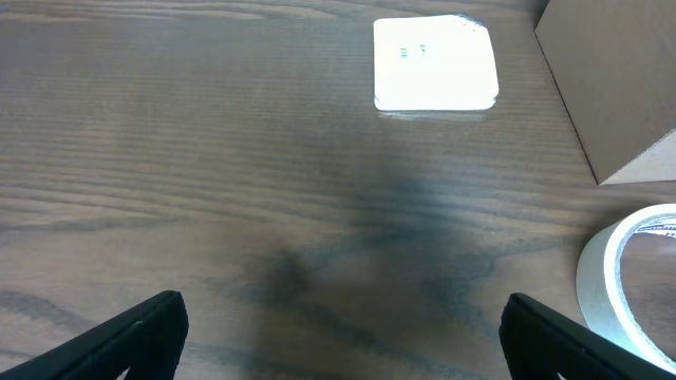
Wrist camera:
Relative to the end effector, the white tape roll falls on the right.
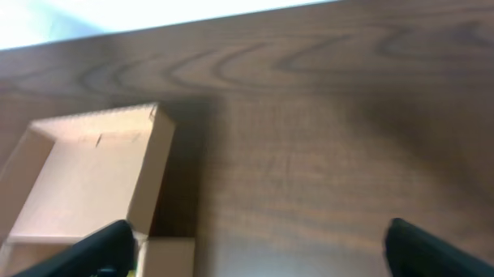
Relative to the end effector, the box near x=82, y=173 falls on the left.
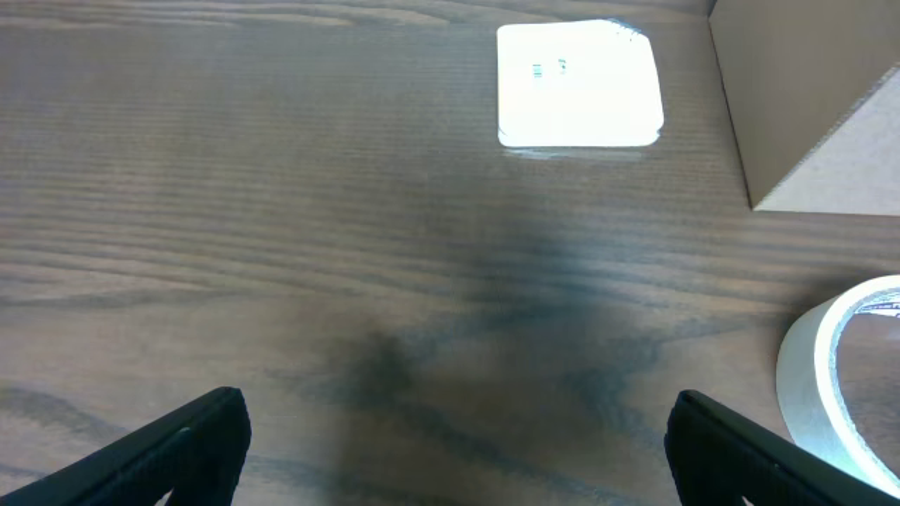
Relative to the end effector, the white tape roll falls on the right.
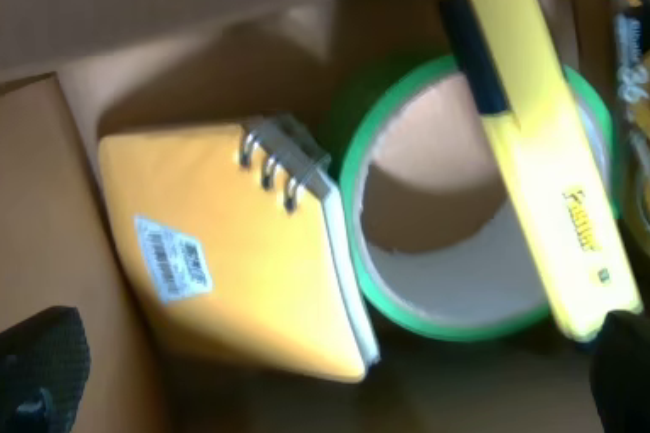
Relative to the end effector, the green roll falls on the right.
